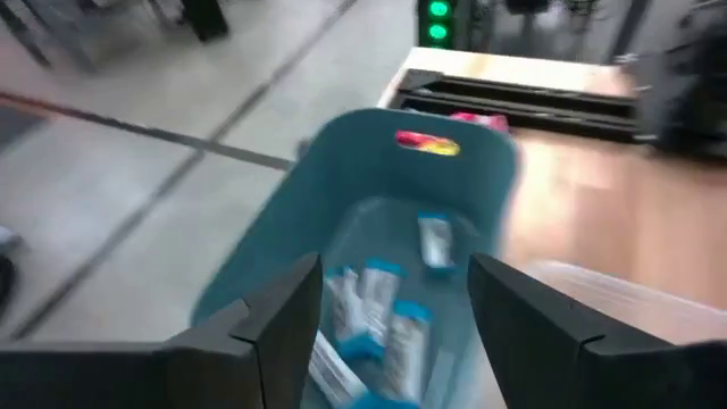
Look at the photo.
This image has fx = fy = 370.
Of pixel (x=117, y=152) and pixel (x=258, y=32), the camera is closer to pixel (x=117, y=152).
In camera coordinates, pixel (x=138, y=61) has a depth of 2.78 metres.
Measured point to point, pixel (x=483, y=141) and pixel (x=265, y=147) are 1.73 metres apart.
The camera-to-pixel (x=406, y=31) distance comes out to 2.59 metres.
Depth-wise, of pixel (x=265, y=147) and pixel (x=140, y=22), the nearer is pixel (x=265, y=147).
